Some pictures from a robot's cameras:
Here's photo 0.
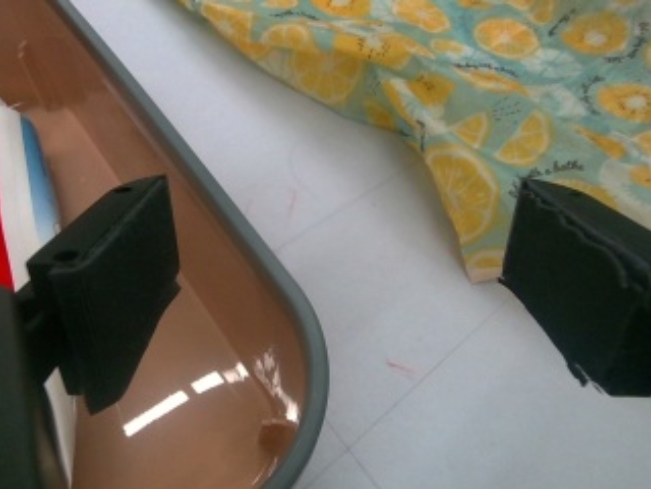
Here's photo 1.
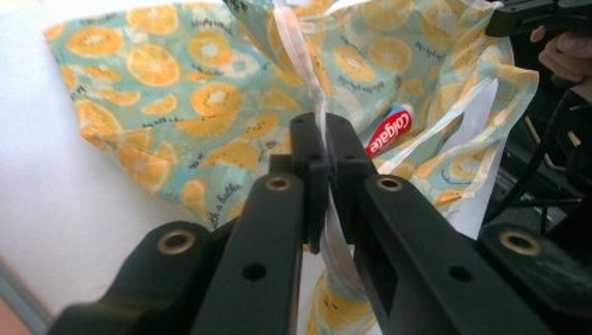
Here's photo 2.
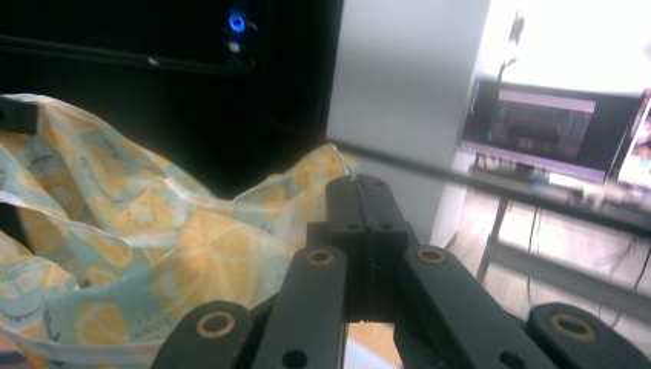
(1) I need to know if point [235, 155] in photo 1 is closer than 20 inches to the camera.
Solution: Yep.
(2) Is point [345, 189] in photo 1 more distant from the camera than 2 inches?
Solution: Yep.
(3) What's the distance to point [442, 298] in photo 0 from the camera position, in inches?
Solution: 8.7
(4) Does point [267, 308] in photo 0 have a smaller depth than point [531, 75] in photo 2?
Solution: Yep.
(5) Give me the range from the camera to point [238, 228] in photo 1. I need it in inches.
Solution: 2.6
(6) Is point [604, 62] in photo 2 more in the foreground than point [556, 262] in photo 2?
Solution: Yep.
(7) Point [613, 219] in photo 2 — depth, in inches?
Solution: 39.4
